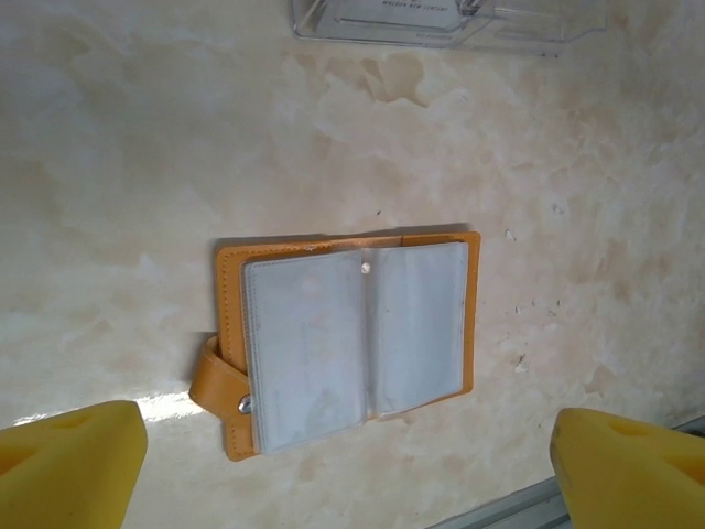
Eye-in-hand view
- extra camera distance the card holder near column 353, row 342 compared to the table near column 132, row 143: 5 centimetres.
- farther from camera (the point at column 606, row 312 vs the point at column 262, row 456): The point at column 606, row 312.
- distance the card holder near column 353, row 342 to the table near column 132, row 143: 14 centimetres.
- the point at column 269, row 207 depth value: 20 centimetres.
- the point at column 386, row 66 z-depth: 23 centimetres.
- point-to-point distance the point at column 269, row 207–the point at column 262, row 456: 13 centimetres.
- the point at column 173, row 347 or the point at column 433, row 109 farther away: The point at column 433, row 109.
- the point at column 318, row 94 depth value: 21 centimetres.
